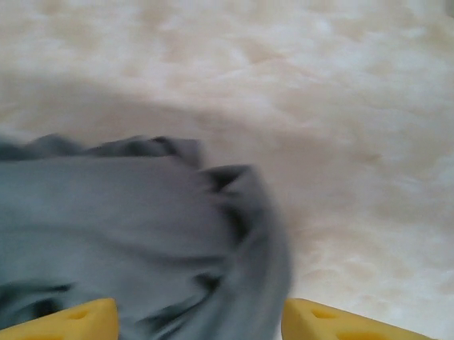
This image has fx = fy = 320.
### Side offset from my fingertips to the cloth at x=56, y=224?
left 7.5 centimeters

### distance from camera to the cloth?
around 16.5 centimeters

